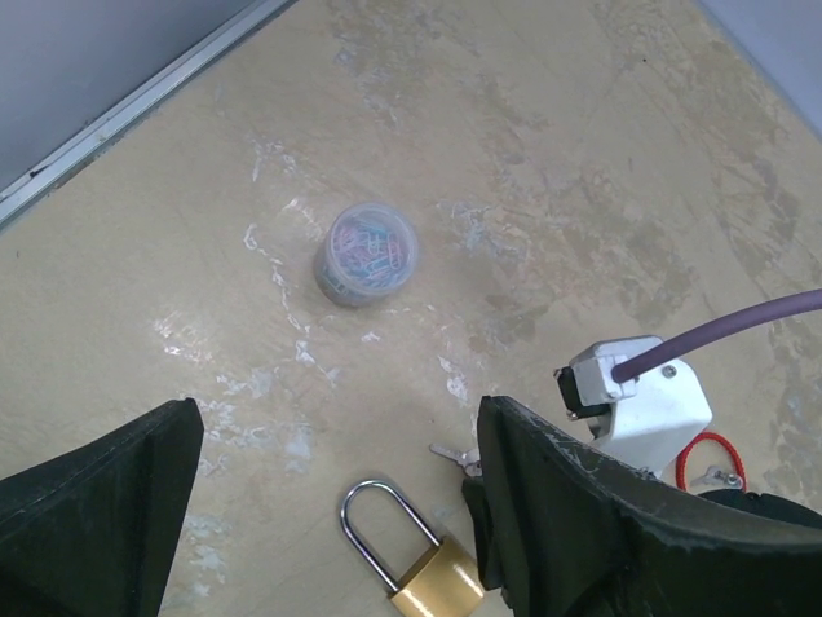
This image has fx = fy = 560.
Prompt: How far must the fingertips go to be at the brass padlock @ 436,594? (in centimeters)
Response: 26.9 cm.

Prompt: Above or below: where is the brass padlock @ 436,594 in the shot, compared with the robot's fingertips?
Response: Below.

